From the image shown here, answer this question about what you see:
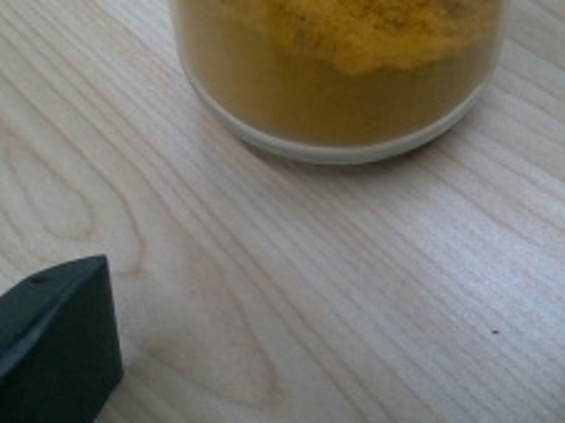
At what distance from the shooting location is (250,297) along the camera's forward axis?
0.377 feet

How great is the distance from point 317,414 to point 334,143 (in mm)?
57

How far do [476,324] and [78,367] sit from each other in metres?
0.074

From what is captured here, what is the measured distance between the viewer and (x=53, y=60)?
15.2 centimetres

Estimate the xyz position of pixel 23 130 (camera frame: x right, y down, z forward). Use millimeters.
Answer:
(-64, -20, 142)

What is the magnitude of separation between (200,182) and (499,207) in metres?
0.069

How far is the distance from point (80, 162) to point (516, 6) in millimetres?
122

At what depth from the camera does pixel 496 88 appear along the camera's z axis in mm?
134

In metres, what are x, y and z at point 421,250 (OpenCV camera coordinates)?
(0.030, 0.008, 0.116)

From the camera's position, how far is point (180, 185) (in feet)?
0.425

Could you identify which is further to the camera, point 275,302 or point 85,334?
point 275,302

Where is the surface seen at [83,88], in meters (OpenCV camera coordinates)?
(-0.051, -0.032, 0.146)

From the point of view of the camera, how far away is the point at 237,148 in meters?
0.133

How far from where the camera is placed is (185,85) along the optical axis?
143 mm

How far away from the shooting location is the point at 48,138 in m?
0.140

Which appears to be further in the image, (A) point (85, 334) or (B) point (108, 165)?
(B) point (108, 165)

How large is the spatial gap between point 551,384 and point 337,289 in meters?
0.046

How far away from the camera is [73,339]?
0.251 ft

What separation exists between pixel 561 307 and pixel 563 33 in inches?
3.06

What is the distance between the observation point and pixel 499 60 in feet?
0.452
